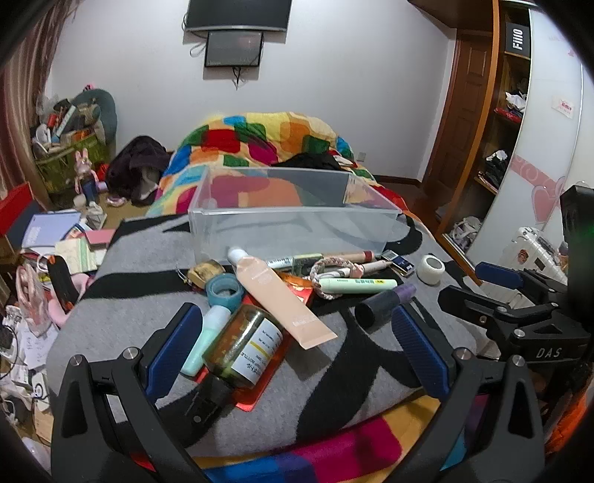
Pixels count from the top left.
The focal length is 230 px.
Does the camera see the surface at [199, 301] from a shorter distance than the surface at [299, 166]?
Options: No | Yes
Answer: Yes
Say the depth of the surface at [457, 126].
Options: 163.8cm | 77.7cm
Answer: 163.8cm
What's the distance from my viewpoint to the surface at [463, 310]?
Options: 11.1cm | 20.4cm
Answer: 11.1cm
